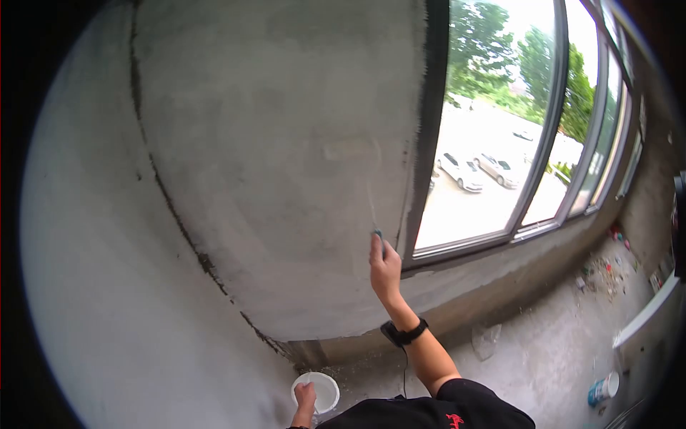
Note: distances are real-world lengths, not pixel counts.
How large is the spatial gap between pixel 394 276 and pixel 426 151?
0.279 meters

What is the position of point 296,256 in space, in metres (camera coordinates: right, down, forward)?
(-0.156, 0.078, 0.570)

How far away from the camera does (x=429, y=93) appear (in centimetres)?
35.9

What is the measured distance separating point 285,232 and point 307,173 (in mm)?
166

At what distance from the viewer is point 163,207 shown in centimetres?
34.0

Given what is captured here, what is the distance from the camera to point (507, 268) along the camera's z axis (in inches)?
40.85

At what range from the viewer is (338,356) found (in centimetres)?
120.7

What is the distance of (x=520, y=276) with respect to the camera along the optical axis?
1.217 metres

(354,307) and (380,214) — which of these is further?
(354,307)

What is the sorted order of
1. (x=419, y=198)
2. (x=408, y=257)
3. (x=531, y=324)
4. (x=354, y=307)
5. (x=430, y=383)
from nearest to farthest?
(x=430, y=383) → (x=419, y=198) → (x=408, y=257) → (x=354, y=307) → (x=531, y=324)

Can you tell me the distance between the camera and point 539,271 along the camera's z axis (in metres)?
1.329

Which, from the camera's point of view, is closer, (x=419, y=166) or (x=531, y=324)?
(x=419, y=166)

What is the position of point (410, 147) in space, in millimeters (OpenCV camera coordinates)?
(115, -167, 429)

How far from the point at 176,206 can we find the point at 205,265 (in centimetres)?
19.5

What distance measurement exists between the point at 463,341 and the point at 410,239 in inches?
57.31

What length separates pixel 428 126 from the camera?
0.408m

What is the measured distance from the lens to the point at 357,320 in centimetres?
90.0

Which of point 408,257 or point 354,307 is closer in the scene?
point 408,257

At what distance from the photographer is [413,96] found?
0.357 m

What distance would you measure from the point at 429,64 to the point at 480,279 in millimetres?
1035

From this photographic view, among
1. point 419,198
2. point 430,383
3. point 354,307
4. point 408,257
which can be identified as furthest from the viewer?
point 354,307

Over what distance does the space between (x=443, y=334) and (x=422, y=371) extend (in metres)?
1.295

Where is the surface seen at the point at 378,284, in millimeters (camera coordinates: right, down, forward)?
(46, 112, 422)
